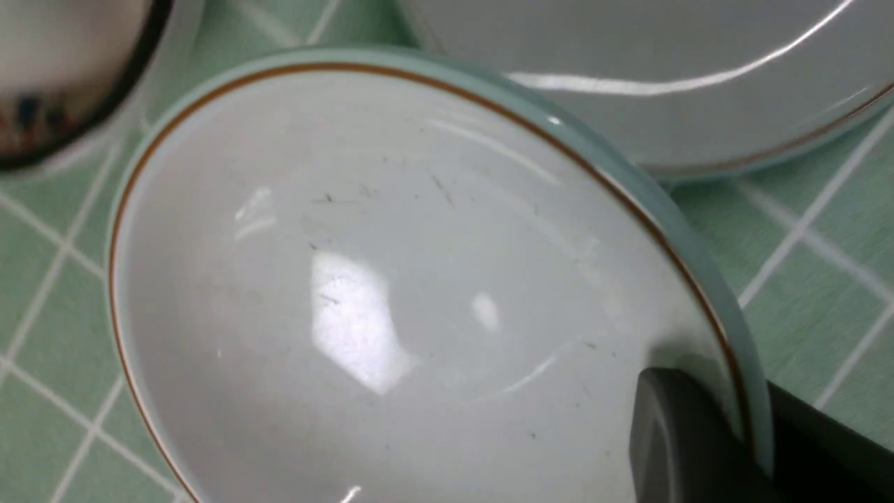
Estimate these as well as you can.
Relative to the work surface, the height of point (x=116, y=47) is 4.5cm.
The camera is 20.9cm above the work surface.
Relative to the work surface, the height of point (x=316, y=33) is 0.0cm.
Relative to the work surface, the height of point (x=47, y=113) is 5.0cm.
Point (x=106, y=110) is 4.8cm above the work surface.
